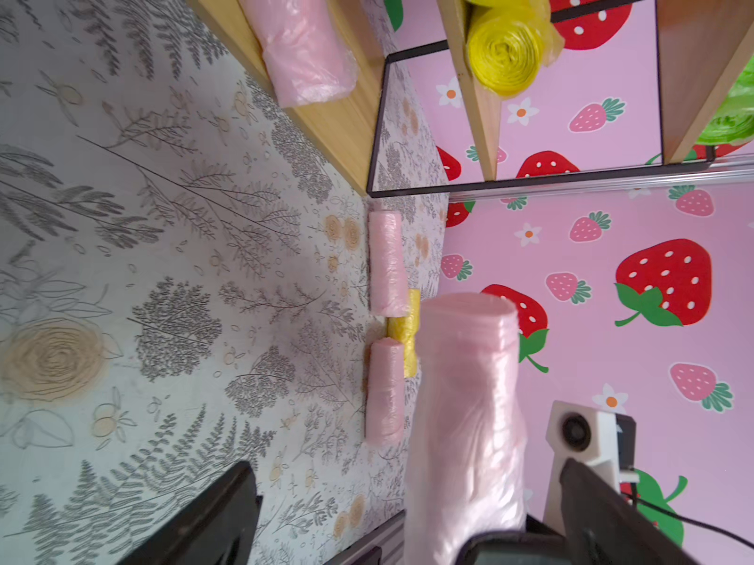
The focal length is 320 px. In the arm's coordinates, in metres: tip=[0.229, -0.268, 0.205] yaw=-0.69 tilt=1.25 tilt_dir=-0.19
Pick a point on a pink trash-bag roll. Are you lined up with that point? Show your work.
Pink trash-bag roll: at (311, 63)
Going straight down, the gripper lands at: (65, 400)
Error right in the picture ≈ 0.110 m
Error up in the picture ≈ 0.218 m
Picture right, in the arm's axes = (cos(yaw), sin(yaw)) = (cos(-0.69), sin(-0.69)) = (0.771, -0.637)
Picture up, in the arm's axes = (-sin(yaw), cos(yaw)) = (0.637, 0.771)
Move = error right × picture right + error up × picture up = 0.110 × (0.771, -0.637) + 0.218 × (0.637, 0.771) = (0.224, 0.098) m
New position = tip + move = (0.229, -0.268) + (0.224, 0.098) = (0.453, -0.170) m
Length of the move = √(0.224² + 0.098²) = 0.244 m
Lined up (within 0.02 m)? 0.244 ≥ 0.02, so no
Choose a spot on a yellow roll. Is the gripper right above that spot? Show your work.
Yellow roll: at (402, 326)
Going straight down, the gripper lands at: (65, 400)
Error right in the picture ≈ 0.359 m
Error up in the picture ≈ 0.005 m
Picture right, in the arm's axes = (cos(yaw), sin(yaw)) = (cos(-0.69), sin(-0.69)) = (0.771, -0.637)
Picture up, in the arm's axes = (-sin(yaw), cos(yaw)) = (0.637, 0.771)
Move = error right × picture right + error up × picture up = 0.359 × (0.771, -0.637) + 0.005 × (0.637, 0.771) = (0.280, -0.225) m
New position = tip + move = (0.229, -0.268) + (0.280, -0.225) = (0.509, -0.493) m
Length of the move = √(0.280² + (-0.225)²) = 0.359 m
Lined up (within 0.02 m)? 0.359 ≥ 0.02, so no
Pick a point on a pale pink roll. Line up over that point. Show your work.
Pale pink roll: at (386, 351)
Going straight down, the gripper lands at: (65, 400)
Error right in the picture ≈ 0.310 m
Error up in the picture ≈ -0.024 m, ignoring height (the point only appears above the landing spot because of the viewpoint)
Picture right, in the arm's axes = (cos(yaw), sin(yaw)) = (cos(-0.69), sin(-0.69)) = (0.771, -0.637)
Picture up, in the arm's axes = (-sin(yaw), cos(yaw)) = (0.637, 0.771)
Move = error right × picture right + error up × picture up = 0.310 × (0.771, -0.637) + (-0.024) × (0.637, 0.771) = (0.224, -0.216) m
New position = tip + move = (0.229, -0.268) + (0.224, -0.216) = (0.453, -0.484) m
Length of the move = √(0.224² + (-0.216)²) = 0.311 m
Already lined up (within 0.02 m)? 0.311 ≥ 0.02, so no
